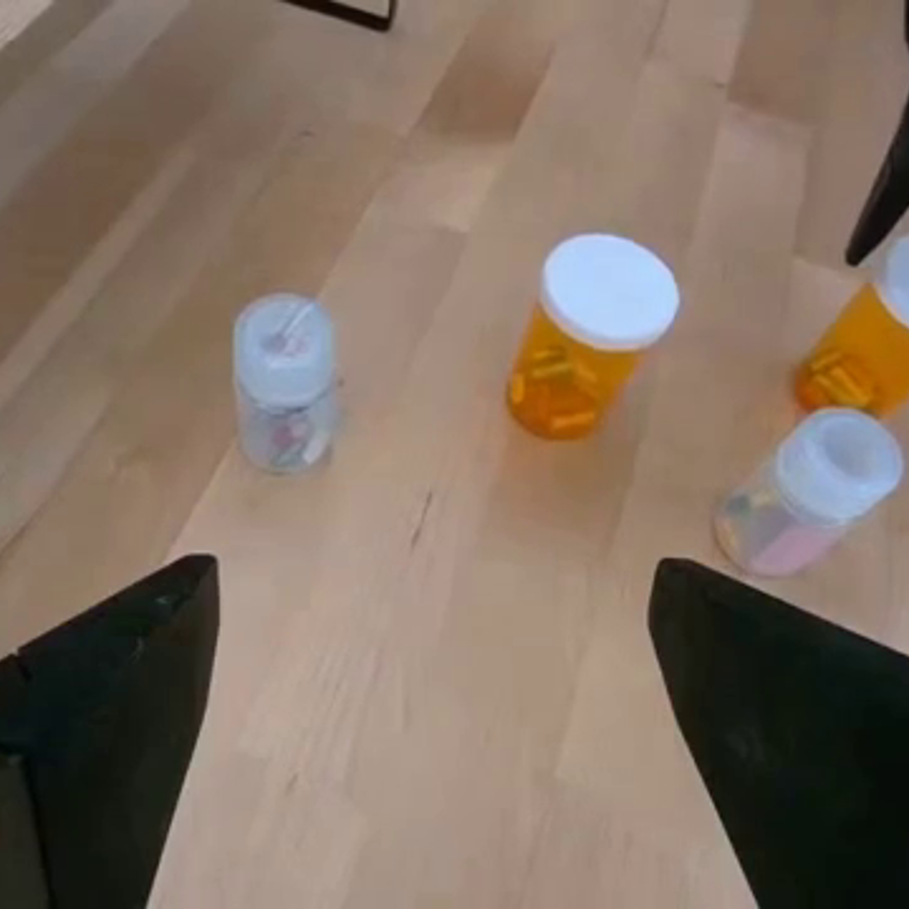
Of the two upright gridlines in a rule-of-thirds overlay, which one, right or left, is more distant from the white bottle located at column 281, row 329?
right
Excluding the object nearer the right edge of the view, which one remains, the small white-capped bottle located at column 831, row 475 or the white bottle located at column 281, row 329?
the white bottle
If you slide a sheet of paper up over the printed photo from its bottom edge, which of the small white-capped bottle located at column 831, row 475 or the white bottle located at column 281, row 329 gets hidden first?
the small white-capped bottle
